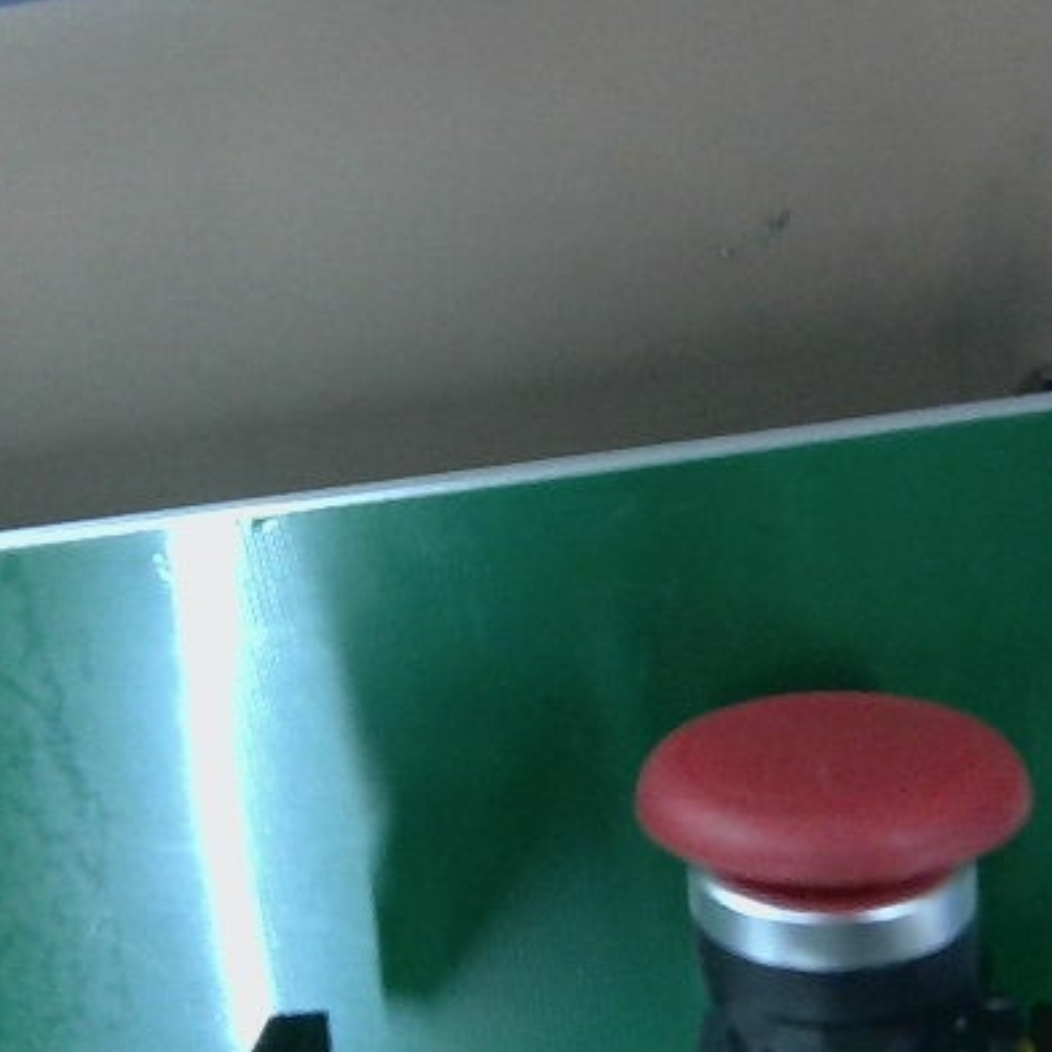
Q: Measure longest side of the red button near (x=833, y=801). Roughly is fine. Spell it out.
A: forty-one millimetres
